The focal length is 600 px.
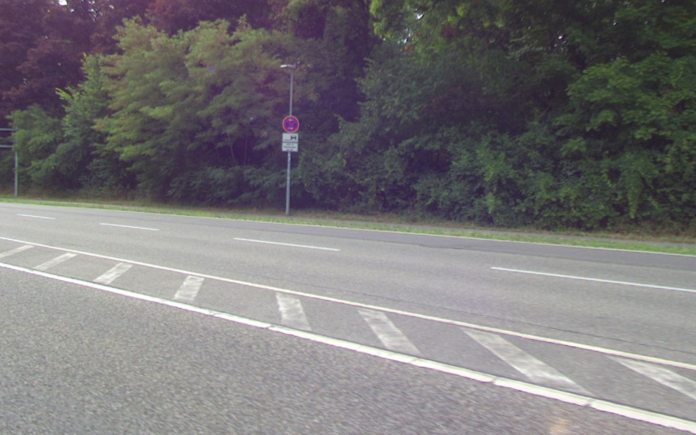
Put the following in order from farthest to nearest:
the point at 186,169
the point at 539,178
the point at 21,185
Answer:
1. the point at 21,185
2. the point at 186,169
3. the point at 539,178

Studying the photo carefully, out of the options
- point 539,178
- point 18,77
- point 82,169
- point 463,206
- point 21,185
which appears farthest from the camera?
point 18,77

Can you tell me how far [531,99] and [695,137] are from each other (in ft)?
18.9

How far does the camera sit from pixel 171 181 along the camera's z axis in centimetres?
2899

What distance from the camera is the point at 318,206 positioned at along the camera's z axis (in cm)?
2681

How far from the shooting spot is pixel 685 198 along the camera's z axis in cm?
1561

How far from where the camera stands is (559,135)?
1828 centimetres

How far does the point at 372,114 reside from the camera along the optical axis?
2155 centimetres

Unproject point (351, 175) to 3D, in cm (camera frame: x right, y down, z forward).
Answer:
(10, -150, 2162)

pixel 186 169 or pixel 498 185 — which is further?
pixel 186 169

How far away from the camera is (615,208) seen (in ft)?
52.8

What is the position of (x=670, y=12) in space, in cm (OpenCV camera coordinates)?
(868, -538, 1657)

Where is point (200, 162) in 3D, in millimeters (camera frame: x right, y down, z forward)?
(-7122, -2557, 28313)

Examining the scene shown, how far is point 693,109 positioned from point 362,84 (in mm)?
10131

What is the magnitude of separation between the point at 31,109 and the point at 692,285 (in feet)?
125

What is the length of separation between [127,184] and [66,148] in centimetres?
446

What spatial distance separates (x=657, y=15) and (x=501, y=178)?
6147 millimetres

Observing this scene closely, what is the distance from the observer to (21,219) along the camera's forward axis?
19306 mm

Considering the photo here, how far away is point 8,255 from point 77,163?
24.9 meters

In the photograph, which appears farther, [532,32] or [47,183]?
[47,183]

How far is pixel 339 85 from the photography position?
974 inches

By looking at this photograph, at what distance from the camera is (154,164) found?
29.2 m

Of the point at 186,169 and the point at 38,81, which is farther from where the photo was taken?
the point at 38,81
